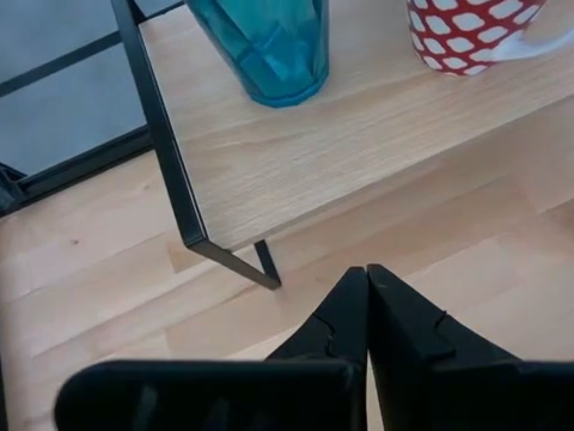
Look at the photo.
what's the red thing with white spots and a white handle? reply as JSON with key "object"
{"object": "mug"}
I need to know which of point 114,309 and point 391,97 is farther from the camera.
point 114,309
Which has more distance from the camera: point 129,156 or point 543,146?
point 129,156
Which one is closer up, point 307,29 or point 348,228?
point 307,29
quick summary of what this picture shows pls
A black gripper is over a light wood floor, near a black-framed wooden shelf holding a teal tumbler and a red and white mug.
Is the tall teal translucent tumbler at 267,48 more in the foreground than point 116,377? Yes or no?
no
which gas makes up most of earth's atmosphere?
Nitrogen
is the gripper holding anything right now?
No, it's empty.
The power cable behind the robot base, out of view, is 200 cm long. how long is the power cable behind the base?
The power cable is 200 cm long.
